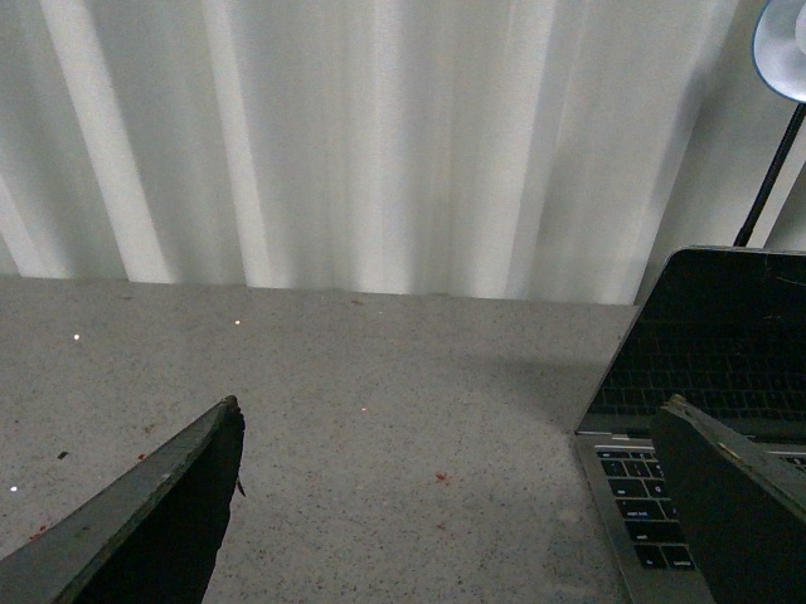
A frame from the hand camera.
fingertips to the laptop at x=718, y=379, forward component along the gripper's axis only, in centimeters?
22.3 cm.

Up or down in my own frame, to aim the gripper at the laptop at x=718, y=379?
Shift down.

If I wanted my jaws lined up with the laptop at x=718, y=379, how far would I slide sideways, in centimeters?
It comes to 23.2 cm to the right.

